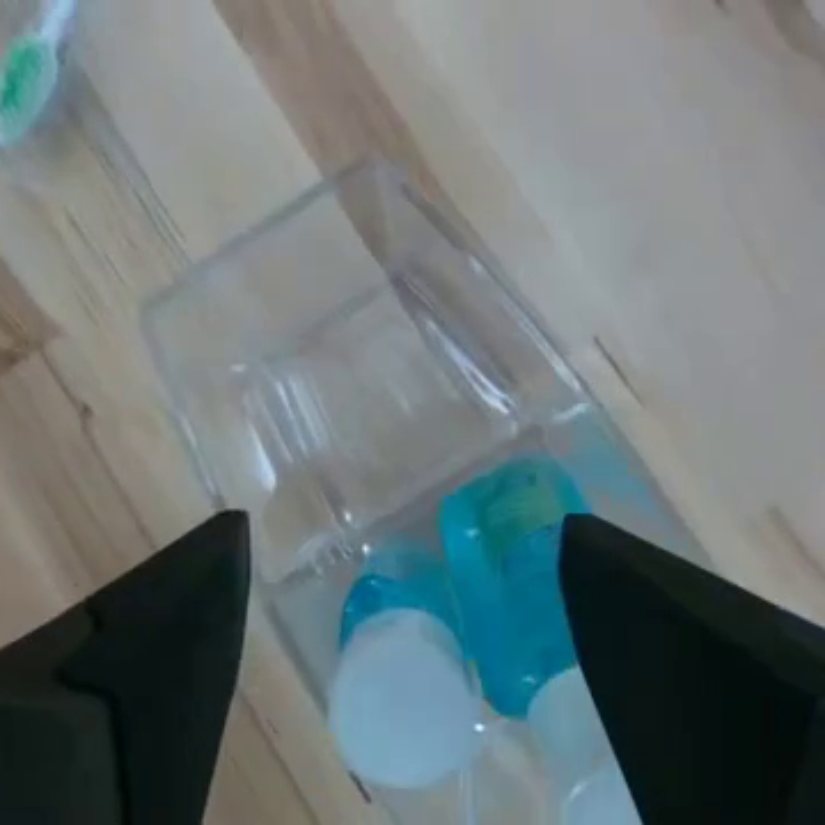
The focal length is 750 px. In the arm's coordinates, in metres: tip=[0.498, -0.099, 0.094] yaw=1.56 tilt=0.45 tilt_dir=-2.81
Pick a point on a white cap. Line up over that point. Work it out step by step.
White cap: pixel (404, 700)
Where the gripper would land: (428, 505)
Error right in the image ≈ -0.001 m
Error up in the image ≈ -0.027 m
Image right, in the arm's axes = (cos(yaw), sin(yaw)) = (cos(1.56), sin(1.56)) = (0.011, 1.000)
Image up, in the arm's axes = (-sin(yaw), cos(yaw)) = (-1.000, 0.011)
Move = error right × image right + error up × image up = -0.001 × (0.011, 1.000) + (-0.027) × (-1.000, 0.011) = (0.027, -0.001) m
Goal = tip + move = (0.498, -0.099) + (0.027, -0.001) = (0.525, -0.100) m
Distance to move = √(0.027² + (-0.001)²) = 0.027 m
Already lined up (within 0.02 m)? 0.027 ≥ 0.02, so no
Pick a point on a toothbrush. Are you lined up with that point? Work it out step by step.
Toothbrush: pixel (26, 76)
Where the gripper would land: (428, 505)
Error right in the image ≈ -0.115 m
Error up in the image ≈ 0.124 m
Image right, in the arm's axes = (cos(yaw), sin(yaw)) = (cos(1.56), sin(1.56)) = (0.011, 1.000)
Image up, in the arm's axes = (-sin(yaw), cos(yaw)) = (-1.000, 0.011)
Move = error right × image right + error up × image up = -0.115 × (0.011, 1.000) + 0.124 × (-1.000, 0.011) = (-0.125, -0.114) m
Goal = tip + move = (0.498, -0.099) + (-0.125, -0.114) = (0.373, -0.213) m
Distance to move = √((-0.125)² + (-0.114)²) = 0.169 m
Lined up (within 0.02 m)? 0.169 ≥ 0.02, so no
